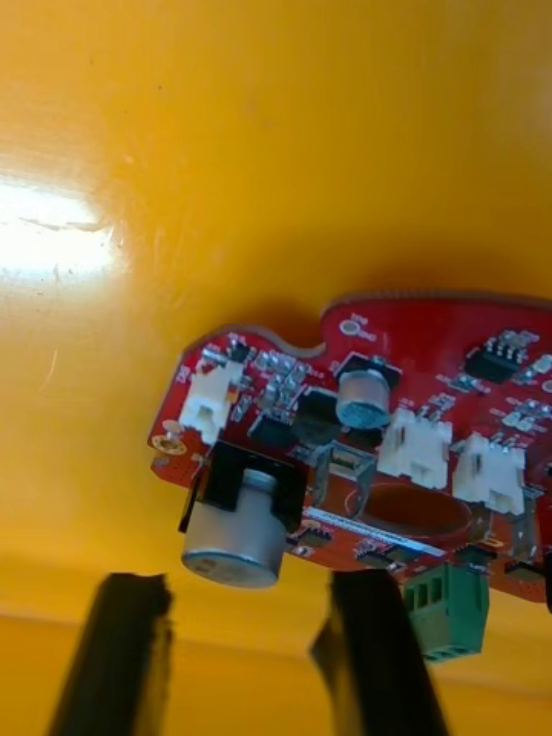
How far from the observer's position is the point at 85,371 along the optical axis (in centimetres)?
9.8

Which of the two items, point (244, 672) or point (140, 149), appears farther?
point (244, 672)

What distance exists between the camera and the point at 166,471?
11.2cm

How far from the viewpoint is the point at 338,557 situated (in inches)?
4.91

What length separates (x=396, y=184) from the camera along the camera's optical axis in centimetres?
7.0

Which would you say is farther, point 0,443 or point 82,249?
point 0,443

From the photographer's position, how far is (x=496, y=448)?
85 millimetres

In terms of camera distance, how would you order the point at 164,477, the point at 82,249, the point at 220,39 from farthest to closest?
the point at 164,477 → the point at 82,249 → the point at 220,39

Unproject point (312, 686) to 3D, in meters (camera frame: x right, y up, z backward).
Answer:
(0.011, -0.097, -0.195)

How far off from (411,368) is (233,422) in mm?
31

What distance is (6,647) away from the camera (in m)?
0.178

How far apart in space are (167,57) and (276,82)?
1.2 centimetres

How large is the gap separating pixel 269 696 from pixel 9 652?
7.7cm

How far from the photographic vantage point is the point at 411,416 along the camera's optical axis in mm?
83

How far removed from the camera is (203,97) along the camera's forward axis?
63mm

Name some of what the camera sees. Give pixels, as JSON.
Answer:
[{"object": "circuit board", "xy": [423, 479]}]

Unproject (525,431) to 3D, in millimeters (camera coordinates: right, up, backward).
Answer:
(33, -8, -82)
